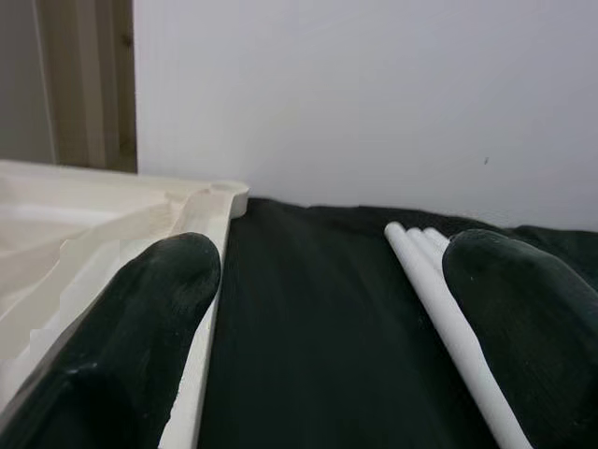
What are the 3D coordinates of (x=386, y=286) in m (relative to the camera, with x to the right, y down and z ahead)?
(0.084, 0.065, 0.393)

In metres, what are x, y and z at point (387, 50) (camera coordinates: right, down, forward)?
(0.119, -0.250, 0.544)

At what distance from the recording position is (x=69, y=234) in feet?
1.225

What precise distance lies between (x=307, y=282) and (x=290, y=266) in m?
0.036

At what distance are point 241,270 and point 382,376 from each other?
18.1cm

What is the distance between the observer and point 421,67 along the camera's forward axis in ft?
1.832

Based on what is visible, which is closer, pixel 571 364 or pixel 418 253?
pixel 571 364

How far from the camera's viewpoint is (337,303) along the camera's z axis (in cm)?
35.4

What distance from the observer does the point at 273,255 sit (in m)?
0.429

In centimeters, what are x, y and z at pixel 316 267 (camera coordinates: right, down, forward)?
(1.3, 4.8, 41.3)

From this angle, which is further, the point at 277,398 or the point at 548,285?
the point at 277,398

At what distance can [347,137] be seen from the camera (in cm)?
59.0

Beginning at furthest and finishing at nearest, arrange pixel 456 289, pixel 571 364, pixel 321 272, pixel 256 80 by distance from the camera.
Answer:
pixel 256 80, pixel 321 272, pixel 456 289, pixel 571 364

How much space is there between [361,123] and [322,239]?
211 mm

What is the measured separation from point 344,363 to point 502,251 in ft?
0.721

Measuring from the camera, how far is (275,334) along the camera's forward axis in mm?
302

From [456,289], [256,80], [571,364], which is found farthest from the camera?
[256,80]

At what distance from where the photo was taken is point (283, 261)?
1.376 ft

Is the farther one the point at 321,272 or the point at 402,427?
the point at 321,272

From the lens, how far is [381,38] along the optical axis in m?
0.538

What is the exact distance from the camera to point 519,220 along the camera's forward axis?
684mm

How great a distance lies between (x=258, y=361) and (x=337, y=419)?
0.070m

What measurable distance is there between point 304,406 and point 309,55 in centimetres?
46.6
